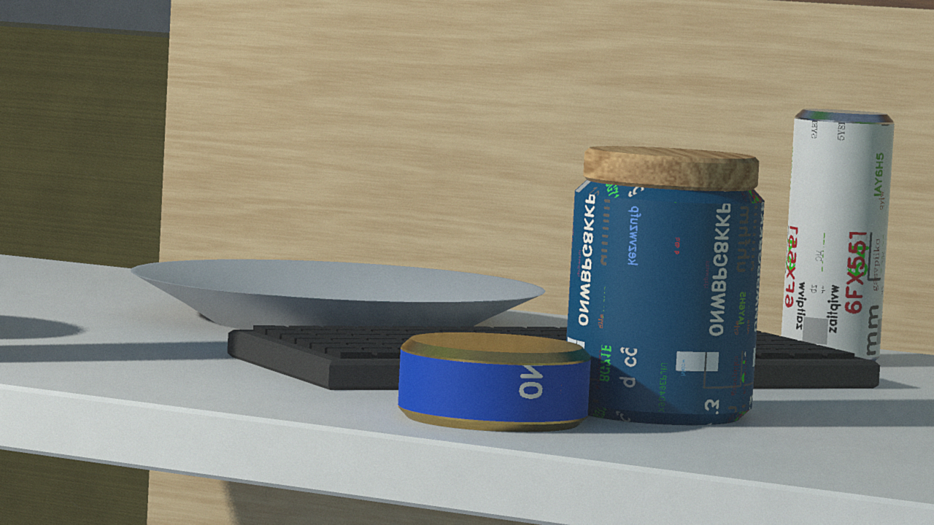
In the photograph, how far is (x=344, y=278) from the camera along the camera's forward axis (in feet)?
6.909

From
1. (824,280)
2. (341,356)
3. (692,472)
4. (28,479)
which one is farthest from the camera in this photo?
(28,479)

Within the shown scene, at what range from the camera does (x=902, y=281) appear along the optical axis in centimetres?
225.1

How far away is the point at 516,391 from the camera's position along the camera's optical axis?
1596 mm

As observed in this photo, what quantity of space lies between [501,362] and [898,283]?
70.5 centimetres

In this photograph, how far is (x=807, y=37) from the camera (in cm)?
227.4

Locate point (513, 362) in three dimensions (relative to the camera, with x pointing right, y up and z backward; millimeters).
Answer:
(20, -43, -1595)

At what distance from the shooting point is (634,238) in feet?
5.399

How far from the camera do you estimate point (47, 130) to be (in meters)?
4.190

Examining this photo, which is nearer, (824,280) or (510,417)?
(510,417)

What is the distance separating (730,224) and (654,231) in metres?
0.036

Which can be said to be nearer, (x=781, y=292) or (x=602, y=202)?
(x=602, y=202)

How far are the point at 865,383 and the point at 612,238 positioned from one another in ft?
0.793

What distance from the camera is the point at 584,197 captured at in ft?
5.466

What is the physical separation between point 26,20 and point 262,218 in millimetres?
2000

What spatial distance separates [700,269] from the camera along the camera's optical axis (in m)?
1.645

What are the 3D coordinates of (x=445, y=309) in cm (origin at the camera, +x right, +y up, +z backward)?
(-1.1, -2.5, -192.5)
